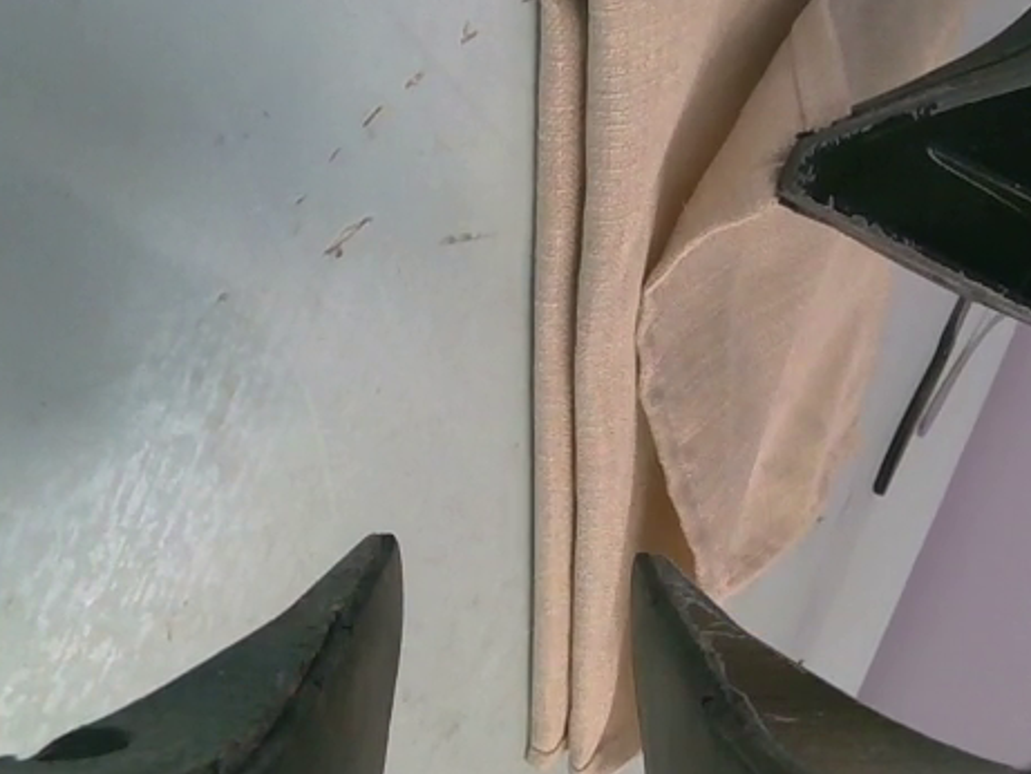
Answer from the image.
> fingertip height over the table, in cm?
~5.2 cm
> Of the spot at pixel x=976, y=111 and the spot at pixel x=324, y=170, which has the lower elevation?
the spot at pixel x=324, y=170
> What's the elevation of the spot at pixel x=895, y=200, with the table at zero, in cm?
~5.7 cm
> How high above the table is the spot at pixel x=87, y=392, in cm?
~0.0 cm
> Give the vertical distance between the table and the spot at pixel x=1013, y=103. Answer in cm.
~7.2 cm
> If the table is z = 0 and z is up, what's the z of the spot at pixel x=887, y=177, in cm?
~5.4 cm
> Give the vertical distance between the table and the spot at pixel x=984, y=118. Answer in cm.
~6.7 cm
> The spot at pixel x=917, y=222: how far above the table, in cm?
~6.2 cm
